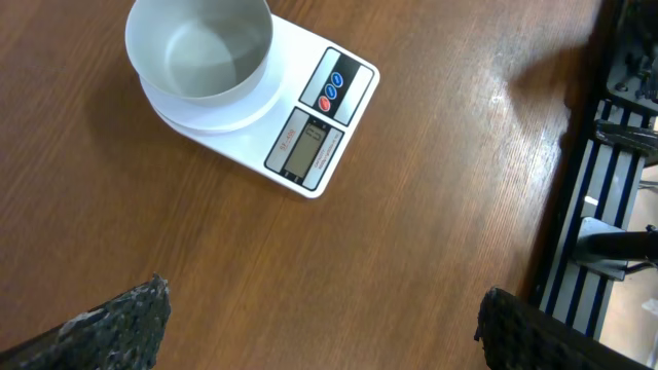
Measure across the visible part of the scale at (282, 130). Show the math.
Physical size ≈ 15.2 cm
Edge pixels: (224, 154), (289, 23)
Apparent size = √((289 − 224)² + (154 − 23)²) = 146 px
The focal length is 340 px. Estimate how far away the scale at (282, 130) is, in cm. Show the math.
Distance = focal length × physical size / apparent size = 340 × 15.2 / 146 = 35.4 cm
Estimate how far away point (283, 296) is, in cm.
31.9
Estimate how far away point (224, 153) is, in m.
0.32
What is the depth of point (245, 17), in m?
0.31
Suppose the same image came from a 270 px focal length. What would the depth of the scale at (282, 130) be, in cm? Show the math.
Distance = focal length × physical size / apparent size = 270 × 15.2 / 146 = 28.1 cm
